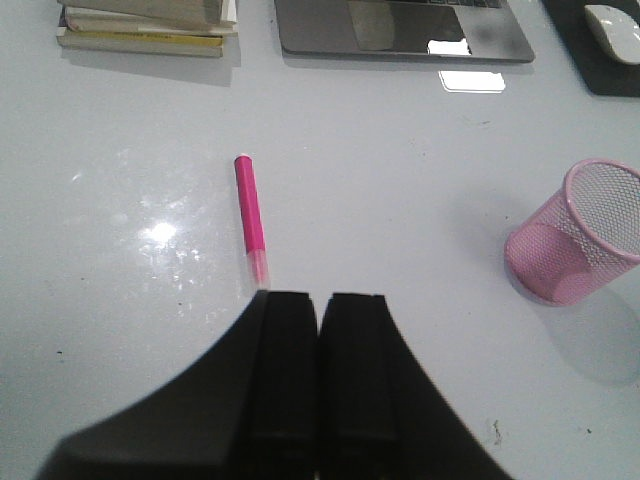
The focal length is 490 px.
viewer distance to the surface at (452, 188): 18.5 inches
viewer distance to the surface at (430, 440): 2.8 inches
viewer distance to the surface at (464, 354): 15.2 inches
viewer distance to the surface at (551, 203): 15.1 inches
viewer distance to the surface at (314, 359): 3.5 inches
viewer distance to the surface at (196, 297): 14.6 inches
